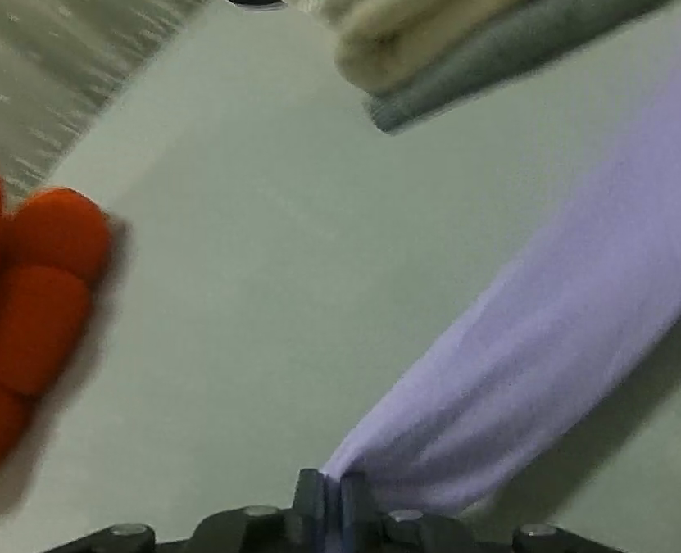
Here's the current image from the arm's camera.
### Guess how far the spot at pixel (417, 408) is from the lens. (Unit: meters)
The camera is 0.153 meters from the spot at pixel (417, 408).

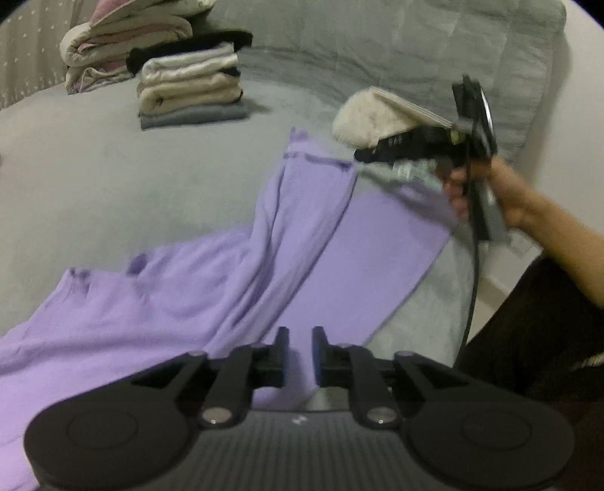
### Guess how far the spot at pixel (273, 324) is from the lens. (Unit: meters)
The camera is 0.187 meters from the spot at pixel (273, 324).

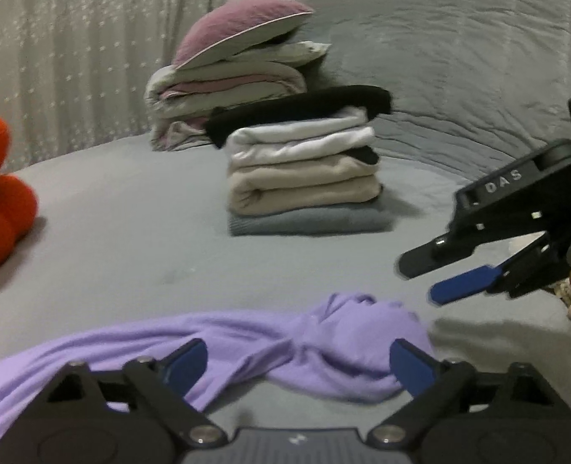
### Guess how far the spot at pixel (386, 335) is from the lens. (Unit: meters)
The camera is 0.195 meters from the spot at pixel (386, 335).

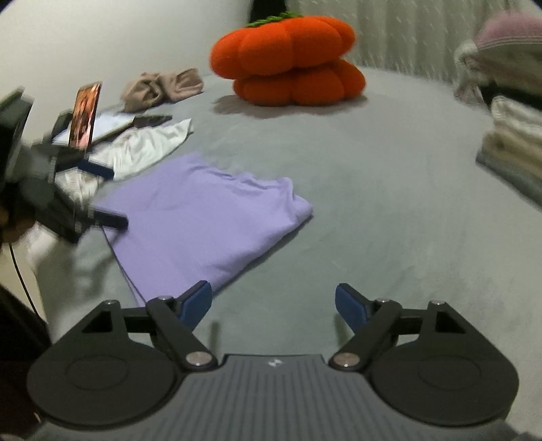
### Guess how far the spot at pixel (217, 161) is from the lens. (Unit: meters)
The camera is 0.342 meters from the spot at pixel (217, 161).

